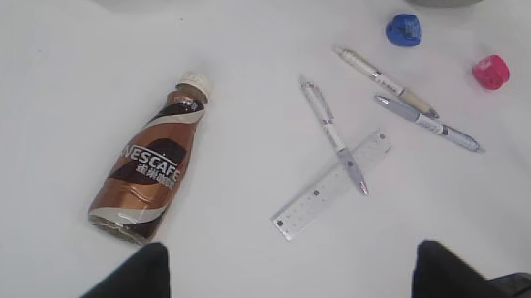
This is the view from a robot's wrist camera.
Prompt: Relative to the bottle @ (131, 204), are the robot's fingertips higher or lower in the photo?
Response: Lower.

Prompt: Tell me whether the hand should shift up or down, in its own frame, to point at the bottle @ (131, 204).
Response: Down.

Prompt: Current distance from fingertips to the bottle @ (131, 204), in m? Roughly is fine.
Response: Roughly 0.29 m.

